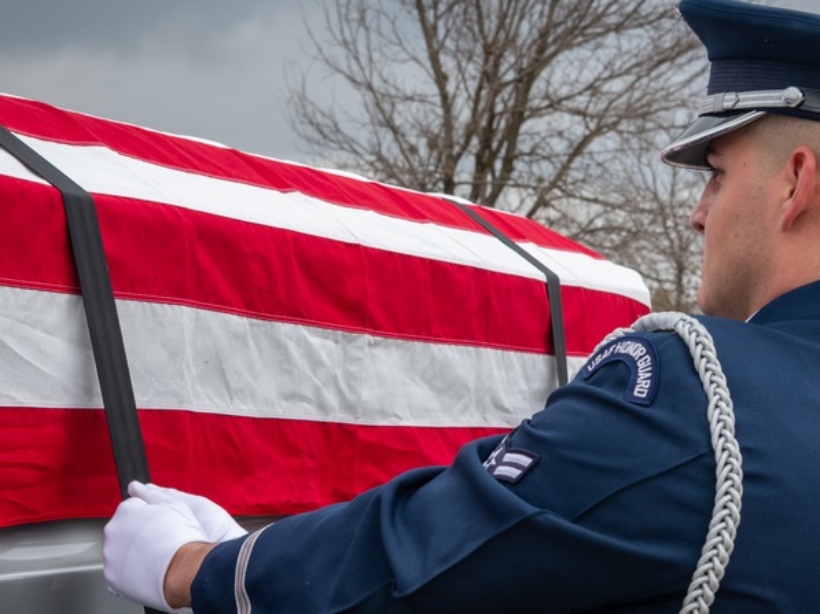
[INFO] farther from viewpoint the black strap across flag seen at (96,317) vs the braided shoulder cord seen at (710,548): black strap across flag
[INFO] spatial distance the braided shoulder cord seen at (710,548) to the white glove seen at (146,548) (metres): 0.54
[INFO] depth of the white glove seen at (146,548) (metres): 1.58
